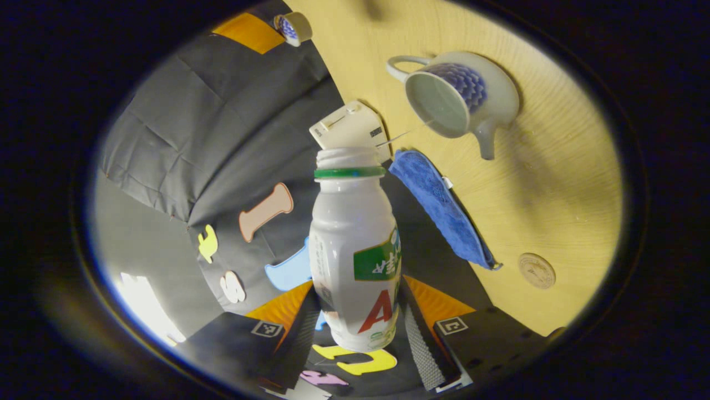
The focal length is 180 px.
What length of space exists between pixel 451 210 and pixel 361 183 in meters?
0.327

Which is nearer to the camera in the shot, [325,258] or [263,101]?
[325,258]

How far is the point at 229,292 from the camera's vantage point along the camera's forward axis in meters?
0.663

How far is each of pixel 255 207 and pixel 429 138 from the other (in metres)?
0.696

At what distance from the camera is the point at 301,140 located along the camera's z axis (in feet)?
1.815

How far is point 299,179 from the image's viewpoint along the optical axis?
61.0 cm

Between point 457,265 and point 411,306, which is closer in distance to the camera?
point 411,306

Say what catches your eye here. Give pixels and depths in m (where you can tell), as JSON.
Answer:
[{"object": "pale wooden bench", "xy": [554, 194]}, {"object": "teapot", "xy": [460, 100]}, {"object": "folded blue cloth", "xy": [444, 211], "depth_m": 0.369}, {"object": "small round brown coaster", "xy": [536, 270]}, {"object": "white toaster", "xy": [349, 128], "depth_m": 0.385}, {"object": "green neck ring", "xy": [350, 173]}]

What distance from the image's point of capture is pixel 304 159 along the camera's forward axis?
1.912ft

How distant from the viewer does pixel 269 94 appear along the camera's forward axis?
1.485ft

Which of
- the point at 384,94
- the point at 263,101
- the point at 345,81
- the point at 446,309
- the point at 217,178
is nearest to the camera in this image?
the point at 446,309

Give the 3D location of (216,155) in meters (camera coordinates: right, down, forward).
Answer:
(-0.539, -0.211, 0.508)

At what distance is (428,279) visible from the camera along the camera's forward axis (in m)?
0.490

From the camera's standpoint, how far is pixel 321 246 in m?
0.090

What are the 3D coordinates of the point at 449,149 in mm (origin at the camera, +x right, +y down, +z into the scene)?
(160, -105, 262)

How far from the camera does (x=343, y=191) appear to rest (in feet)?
0.288

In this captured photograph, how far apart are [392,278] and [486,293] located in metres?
0.644

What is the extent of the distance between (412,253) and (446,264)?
12.8 cm
